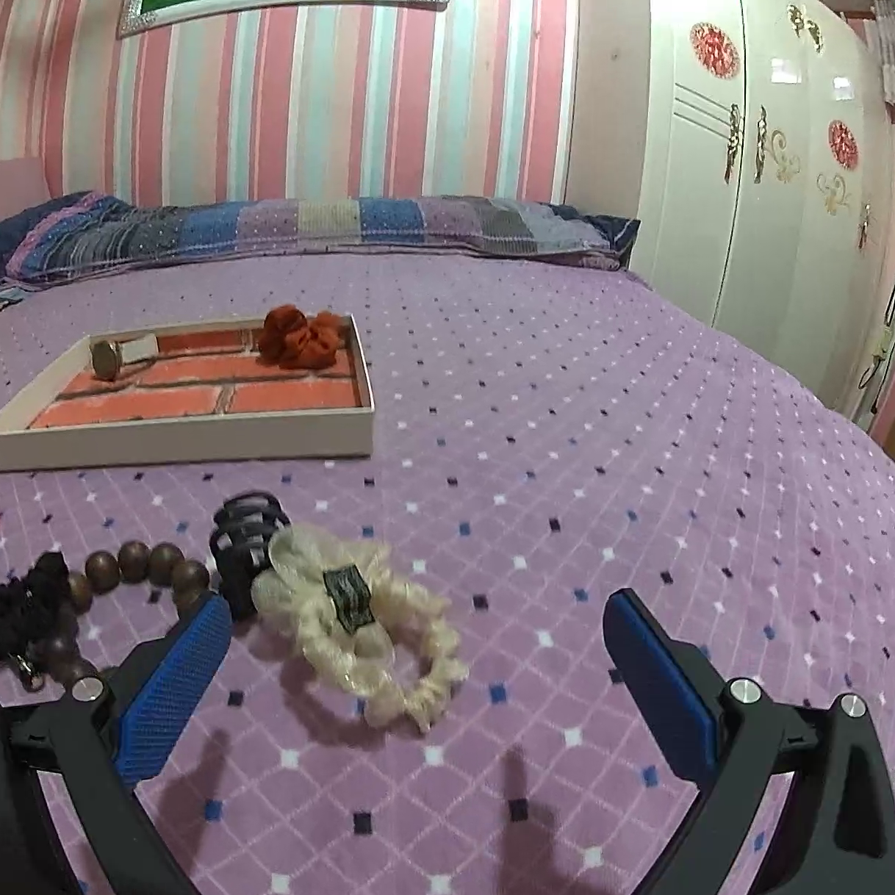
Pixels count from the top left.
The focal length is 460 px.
[request] How far from the camera would you say the white wardrobe at (721, 147) is in cm?
[reply] roughly 92.7 cm
[request] How far from the camera would you say the cream scrunchie at (292, 598) is in cm?
[reply] roughly 15.6 cm
[request] How far from the camera would you say the orange scrunchie at (288, 343) is in cm?
[reply] roughly 41.7 cm
[request] Please check if the orange scrunchie at (288, 343)'s width goes beyond 10 cm. Return a boolean.
[reply] false
